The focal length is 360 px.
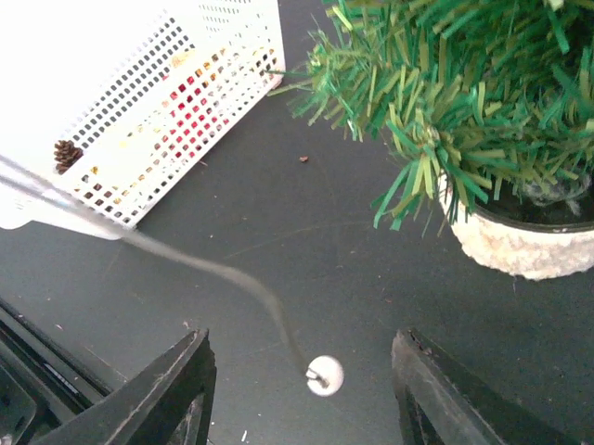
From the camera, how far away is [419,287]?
9.42 inches

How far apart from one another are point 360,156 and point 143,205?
22.4cm

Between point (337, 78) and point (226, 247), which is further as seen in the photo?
point (226, 247)

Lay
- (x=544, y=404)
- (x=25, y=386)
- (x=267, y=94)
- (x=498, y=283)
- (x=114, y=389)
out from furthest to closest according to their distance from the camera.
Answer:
(x=267, y=94) → (x=25, y=386) → (x=114, y=389) → (x=498, y=283) → (x=544, y=404)

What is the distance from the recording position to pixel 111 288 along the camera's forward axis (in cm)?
35.6

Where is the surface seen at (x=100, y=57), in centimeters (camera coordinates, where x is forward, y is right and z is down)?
(47.7, -25.6, -22.1)

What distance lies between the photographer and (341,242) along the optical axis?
0.924 feet

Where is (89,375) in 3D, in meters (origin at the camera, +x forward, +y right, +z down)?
(0.311, -0.176, 0.131)

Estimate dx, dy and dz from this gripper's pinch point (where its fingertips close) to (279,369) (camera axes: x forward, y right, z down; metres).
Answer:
(0.152, -0.012, 0.066)

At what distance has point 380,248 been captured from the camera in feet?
0.870

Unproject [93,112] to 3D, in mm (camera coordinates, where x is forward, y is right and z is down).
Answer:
(491, -273, -152)

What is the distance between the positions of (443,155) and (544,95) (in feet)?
0.224

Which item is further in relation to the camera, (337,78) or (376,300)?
(376,300)

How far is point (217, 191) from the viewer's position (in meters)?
0.370

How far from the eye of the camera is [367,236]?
27.5 cm

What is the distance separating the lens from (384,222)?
27.5 cm

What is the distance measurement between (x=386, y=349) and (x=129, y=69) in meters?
0.492

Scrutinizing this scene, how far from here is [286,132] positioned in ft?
1.242

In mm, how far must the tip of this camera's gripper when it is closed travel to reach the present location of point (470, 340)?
158

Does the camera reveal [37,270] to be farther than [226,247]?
Yes

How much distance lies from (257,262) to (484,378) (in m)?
0.179

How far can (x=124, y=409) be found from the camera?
0.186 feet

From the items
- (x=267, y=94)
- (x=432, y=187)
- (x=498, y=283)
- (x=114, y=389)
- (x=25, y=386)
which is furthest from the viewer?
(x=267, y=94)

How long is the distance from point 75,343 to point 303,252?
0.234 metres

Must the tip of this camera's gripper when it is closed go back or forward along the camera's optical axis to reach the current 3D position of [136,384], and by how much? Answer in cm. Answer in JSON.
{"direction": "back", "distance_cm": 3.1}

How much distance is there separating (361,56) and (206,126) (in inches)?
11.59

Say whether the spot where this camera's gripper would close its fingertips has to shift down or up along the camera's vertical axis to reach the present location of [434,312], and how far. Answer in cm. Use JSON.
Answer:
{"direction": "down", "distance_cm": 2.3}
